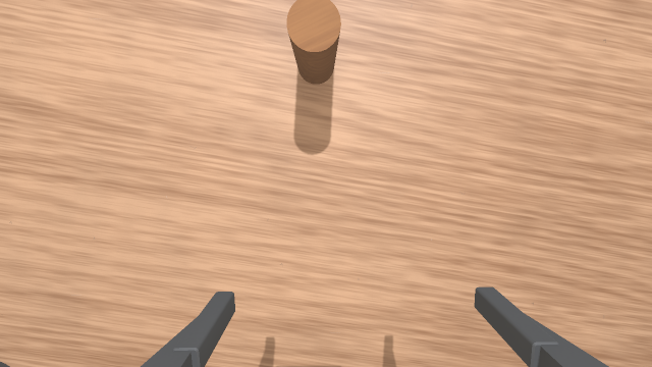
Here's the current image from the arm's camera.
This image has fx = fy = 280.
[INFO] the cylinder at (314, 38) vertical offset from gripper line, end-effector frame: Up: 127 mm.
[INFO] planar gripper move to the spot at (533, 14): Right: 169 mm and up: 178 mm.
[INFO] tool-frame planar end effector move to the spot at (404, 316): Right: 66 mm and down: 104 mm.
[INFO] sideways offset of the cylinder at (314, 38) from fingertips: Left: 19 mm.
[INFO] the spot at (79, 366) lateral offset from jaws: Left: 257 mm.
